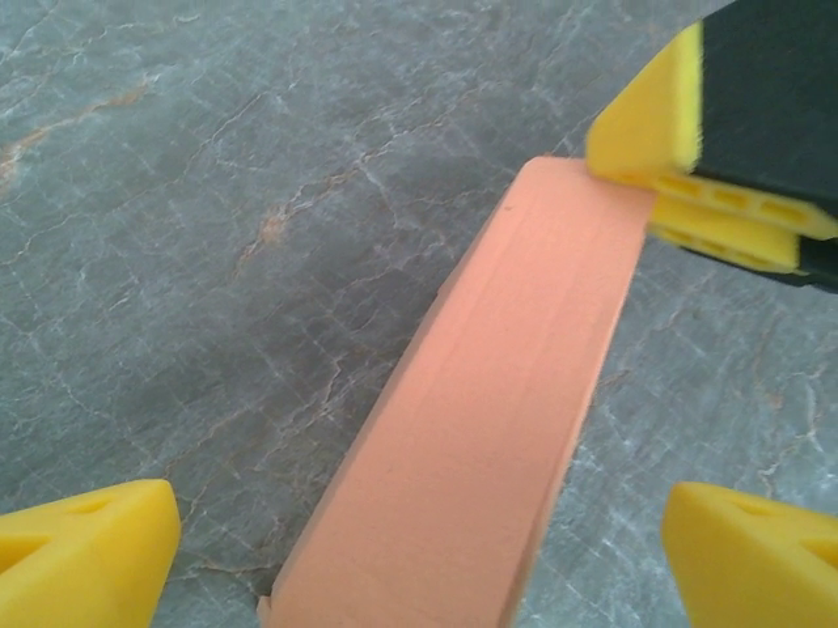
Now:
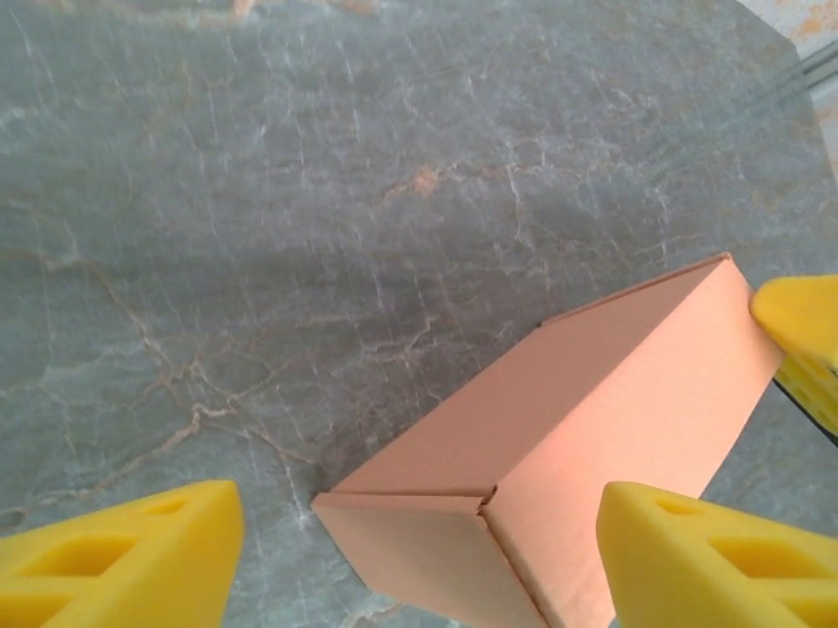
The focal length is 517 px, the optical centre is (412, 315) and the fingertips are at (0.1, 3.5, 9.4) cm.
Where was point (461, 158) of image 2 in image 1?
[303, 182]
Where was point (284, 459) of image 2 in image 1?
[241, 577]
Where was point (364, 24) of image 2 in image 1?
[143, 108]
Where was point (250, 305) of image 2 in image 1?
[144, 450]
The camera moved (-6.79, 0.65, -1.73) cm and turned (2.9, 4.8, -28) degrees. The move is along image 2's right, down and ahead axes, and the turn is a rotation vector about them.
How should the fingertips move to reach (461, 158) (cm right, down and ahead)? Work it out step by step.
Same point in image 1: (303, 182)
Lens distortion: small
Without the rotation = (303, 182) rotated by (-2.9, -4.8, 28) degrees = (330, 161)
Disparity in x = 330 - 461 = -131 px
Pixels from centre = 330 - 412 = -82 px
Depth = (focal length * move right - pixels from centre * move ahead) / disparity = (517 * (-6.79) - (-82) * (-1.73)) / (-131) = (-3510.43 - 141.86) / (-131) = -3652.29 / (-131) = 27.9 cm
Right of the camera = (x - centre x) * depth / focal length = (461 - 412) * 27.9 / 517 = 2.6 cm
Down from the camera = (y - centre y) * depth / focal length = (158 - 315) * 27.9 / 517 = -8.5 cm
From the fingertips = (right, down, depth) - fingertips = (2.6, -8.5, 27.9) - (0.1, 3.5, 9.4) = (2.5, -12.0, 18.5) cm
Would closing now pinch that exact spot? no
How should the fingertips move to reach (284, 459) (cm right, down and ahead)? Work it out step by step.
Same point in image 1: (241, 577)
Lens distortion: small
Without the rotation = (241, 577) rotated by (-2.9, -4.8, 28) degrees = (70, 491)
Disparity in x = 70 - 284 = -214 px
Pixels from centre = 70 - 412 = -342 px
Depth = (focal length * move right - pixels from centre * move ahead) / disparity = (517 * (-6.79) - (-342) * (-1.73)) / (-214) = (-3510.43 - 591.66) / (-214) = -4102.09 / (-214) = 19.2 cm
Right of the camera = (x - centre x) * depth / focal length = (284 - 412) * 19.2 / 517 = -4.8 cm
Down from the camera = (y - centre y) * depth / focal length = (459 - 315) * 19.2 / 517 = 5.3 cm
From the fingertips = (right, down, depth) - fingertips = (-4.8, 5.3, 19.2) - (0.1, 3.5, 9.4) = (-4.9, 1.8, 9.8) cm
Would closing now pinch that exact spot? no
